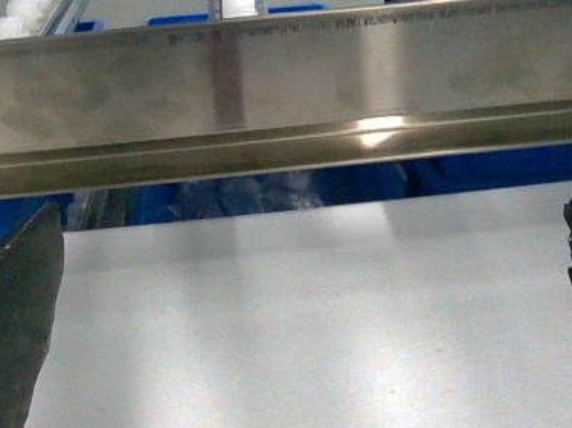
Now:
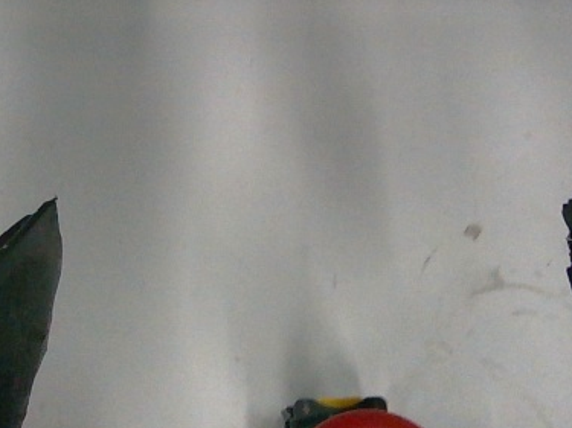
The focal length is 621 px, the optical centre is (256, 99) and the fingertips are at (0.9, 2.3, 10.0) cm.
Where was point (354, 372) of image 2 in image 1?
out of view
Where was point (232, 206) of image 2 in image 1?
out of view
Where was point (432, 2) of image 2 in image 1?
[320, 298]
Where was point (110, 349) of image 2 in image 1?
out of view
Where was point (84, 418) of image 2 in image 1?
out of view
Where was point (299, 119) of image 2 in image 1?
[230, 398]
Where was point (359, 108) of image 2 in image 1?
[272, 385]
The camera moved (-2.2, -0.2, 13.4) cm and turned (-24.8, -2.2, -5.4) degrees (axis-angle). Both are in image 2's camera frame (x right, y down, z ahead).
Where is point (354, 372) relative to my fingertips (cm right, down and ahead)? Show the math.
Same point in image 1: out of view, so can't triangulate
Depth by eye ≈ 19.1 cm
Right of the camera = (x - centre x) × depth / focal length = (354 - 256) × 19.1 / 621 = 3.0 cm
Down from the camera = (y - centre y) × depth / focal length = (372 - 99) × 19.1 / 621 = 8.4 cm
Offset = (right, down, depth) - fingertips = (3.0, 8.4, 19.1) - (0.9, 2.3, 10.0) = (2.1, 6.1, 9.1) cm
Between the fingers? no
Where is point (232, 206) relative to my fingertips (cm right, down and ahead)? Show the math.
Same point in image 1: out of view, so can't triangulate
Depth by eye ≈ 21.6 cm
Right of the camera = (x - centre x) × depth / focal length = (232 - 256) × 21.6 / 621 = -0.8 cm
Down from the camera = (y - centre y) × depth / focal length = (206 - 99) × 21.6 / 621 = 3.7 cm
Offset = (right, down, depth) - fingertips = (-0.8, 3.7, 21.6) - (0.9, 2.3, 10.0) = (-1.7, 1.4, 11.6) cm
Between the fingers? no
